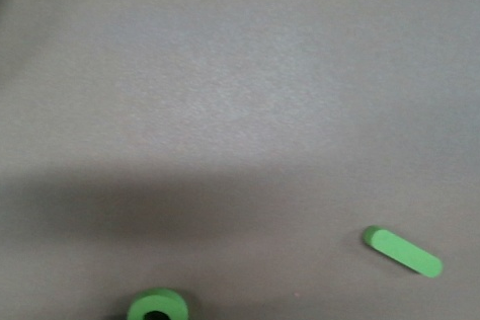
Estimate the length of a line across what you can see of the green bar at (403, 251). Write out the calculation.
Real span: about 3.4 cm
Edge pixels: (365, 231), (441, 271)
Apparent span = sqrt((441 - 365)^2 + (271 - 231)^2) = 86 px
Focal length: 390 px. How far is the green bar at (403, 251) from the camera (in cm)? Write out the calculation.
Distance from the camera = focal length * real span / apparent span = 390 * 3.4 / 86 = 15.4 cm
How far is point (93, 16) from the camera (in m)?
0.145
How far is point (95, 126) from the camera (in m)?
0.151
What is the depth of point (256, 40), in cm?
14.9
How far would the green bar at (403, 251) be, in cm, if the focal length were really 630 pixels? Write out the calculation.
Distance from the camera = focal length * real span / apparent span = 630 * 3.4 / 86 = 24.9 cm
